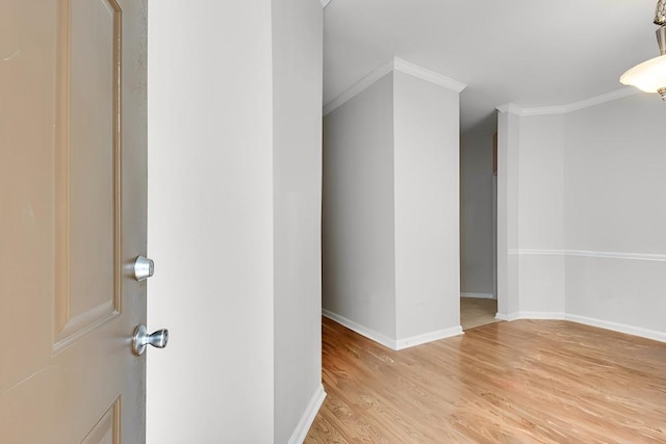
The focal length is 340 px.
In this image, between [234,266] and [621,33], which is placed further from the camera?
[621,33]

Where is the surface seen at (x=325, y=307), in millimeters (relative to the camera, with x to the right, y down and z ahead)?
(-102, 1114, 4387)

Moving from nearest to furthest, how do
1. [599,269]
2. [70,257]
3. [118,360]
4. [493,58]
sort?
[70,257] → [118,360] → [493,58] → [599,269]

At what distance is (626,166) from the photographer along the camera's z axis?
377cm

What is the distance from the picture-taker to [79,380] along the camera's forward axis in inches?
19.1

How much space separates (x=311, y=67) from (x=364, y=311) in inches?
99.1

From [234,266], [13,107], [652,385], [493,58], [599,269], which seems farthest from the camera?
[599,269]

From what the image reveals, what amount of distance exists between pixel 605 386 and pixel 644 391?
0.23 meters

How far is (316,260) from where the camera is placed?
214 centimetres

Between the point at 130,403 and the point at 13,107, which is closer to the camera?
the point at 13,107

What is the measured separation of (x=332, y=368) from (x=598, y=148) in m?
4.00

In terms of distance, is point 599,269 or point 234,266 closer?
point 234,266

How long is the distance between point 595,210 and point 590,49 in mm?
1953

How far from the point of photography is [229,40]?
1.34 metres

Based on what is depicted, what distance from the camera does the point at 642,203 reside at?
3639 millimetres

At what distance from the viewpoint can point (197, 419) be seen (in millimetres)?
1188

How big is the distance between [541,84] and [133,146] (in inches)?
168

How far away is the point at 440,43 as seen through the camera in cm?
290

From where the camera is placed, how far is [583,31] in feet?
8.86

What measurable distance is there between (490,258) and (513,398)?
3.98 meters

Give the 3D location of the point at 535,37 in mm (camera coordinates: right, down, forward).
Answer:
(1686, -1535, 2801)

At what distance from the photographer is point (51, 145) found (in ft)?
1.40

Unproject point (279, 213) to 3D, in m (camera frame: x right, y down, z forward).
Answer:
(-0.25, -0.04, 1.56)
